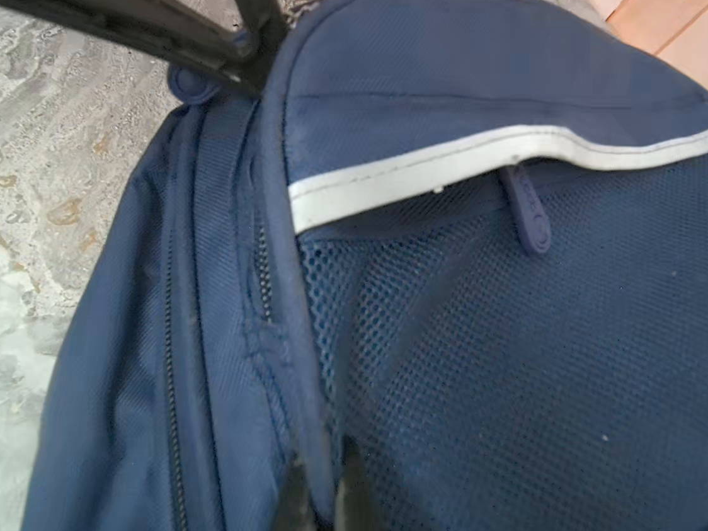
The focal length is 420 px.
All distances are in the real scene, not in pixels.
### Compute the norm of the vector from the point at (483, 70) to the point at (618, 188). A rough figure will do.
6 centimeters

### Which of these is closer to the viewer: the point at (382, 198) or the point at (618, 188)?
the point at (382, 198)

### Where along the depth axis is the point at (644, 392), counting from the camera? A rough figure will do.
13 centimeters

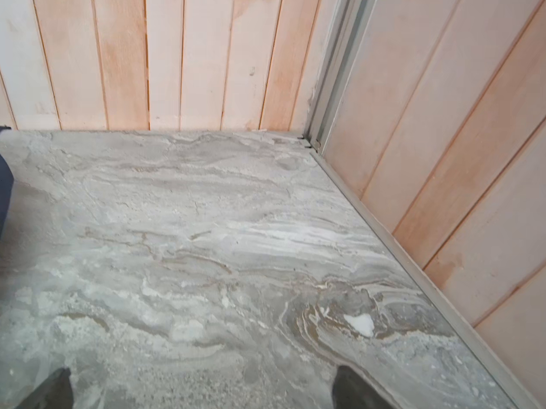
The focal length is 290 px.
### Compute the norm of the vector from the point at (63, 23) to the point at (463, 106). A rough figure will do.
47 centimeters

### Which of these is closer to the viewer: the point at (463, 106) or the point at (355, 118)?
the point at (463, 106)

### Where along the depth axis is the point at (439, 56), counting from the camera? A rough figure will do.
37 centimeters

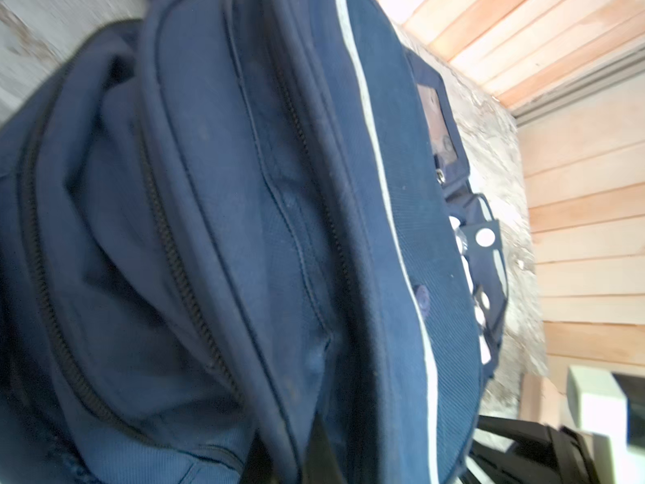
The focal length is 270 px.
### Compute the norm of the vector from the point at (574, 18) to the point at (367, 77). A rough figure will do.
62 centimeters

### Which of these is closer to the viewer: the point at (48, 21) or the point at (367, 77)?
the point at (367, 77)

### Where along the depth axis is the point at (309, 99), counting from the camera? A rough figure will do.
8 centimeters

